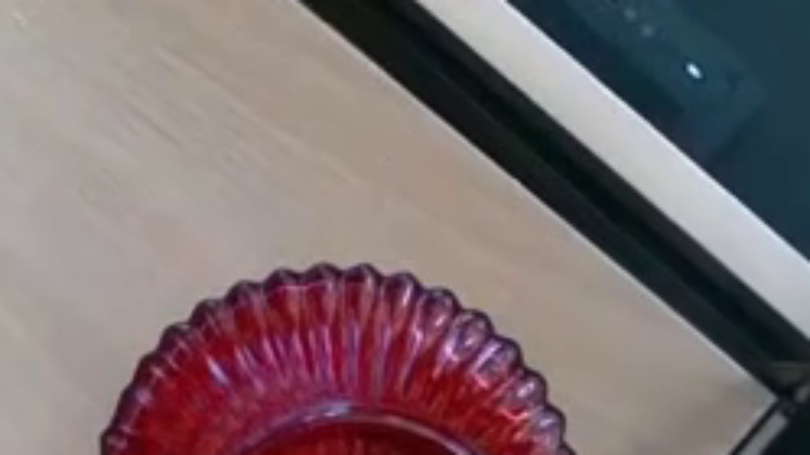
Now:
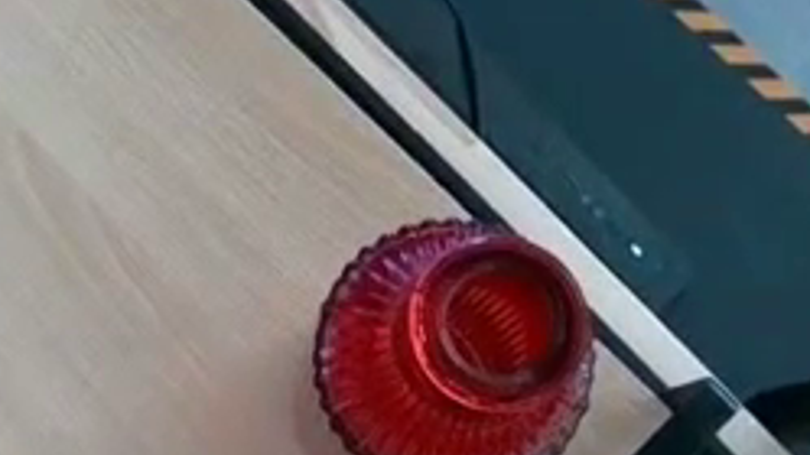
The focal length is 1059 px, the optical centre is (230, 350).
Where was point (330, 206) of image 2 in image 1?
[246, 137]
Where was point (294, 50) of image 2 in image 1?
out of view
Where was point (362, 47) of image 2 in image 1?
out of view
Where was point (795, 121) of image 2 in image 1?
out of view
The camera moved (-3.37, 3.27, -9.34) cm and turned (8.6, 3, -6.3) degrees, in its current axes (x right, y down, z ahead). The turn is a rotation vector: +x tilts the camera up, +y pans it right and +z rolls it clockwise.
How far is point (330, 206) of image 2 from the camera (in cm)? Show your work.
In image 1: (246, 137)
Lens distortion: small
Corrected for the turn = (246, 137) rotated by (-8.6, -3, 6.3) degrees = (205, 298)
Shift in x = 205 - 330 = -125 px
Pixels from centre = 205 - 230 = -25 px
Depth = (focal length * move right - pixels from centre * move ahead) / shift = (1059 * (-3.37) - (-25) * (-9.34)) / (-125) = (-3568.83 - 233.5) / (-125) = -3802.33 / (-125) = 30.4 cm
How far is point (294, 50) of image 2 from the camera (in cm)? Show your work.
In image 1: out of view, so can't triangulate
Estimated depth: about 32.1 cm
